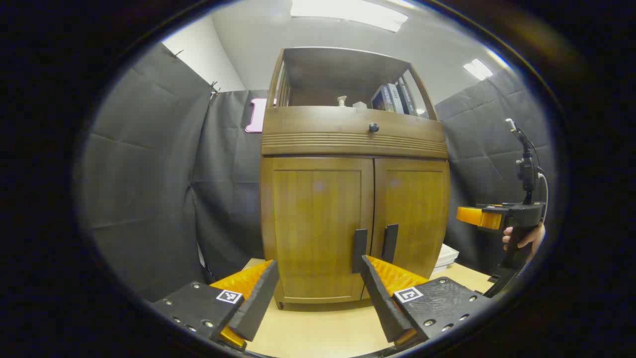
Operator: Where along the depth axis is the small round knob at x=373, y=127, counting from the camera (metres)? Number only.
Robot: 0.412
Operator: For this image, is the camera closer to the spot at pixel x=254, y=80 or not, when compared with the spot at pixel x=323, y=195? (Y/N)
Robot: N
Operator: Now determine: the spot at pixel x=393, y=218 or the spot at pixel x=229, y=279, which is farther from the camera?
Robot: spot at pixel x=393, y=218
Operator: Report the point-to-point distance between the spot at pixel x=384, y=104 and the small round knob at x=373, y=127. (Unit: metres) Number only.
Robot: 0.273
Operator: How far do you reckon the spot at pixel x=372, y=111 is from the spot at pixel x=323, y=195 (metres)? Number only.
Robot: 0.328
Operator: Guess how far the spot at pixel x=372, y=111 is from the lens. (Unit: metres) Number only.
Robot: 0.427
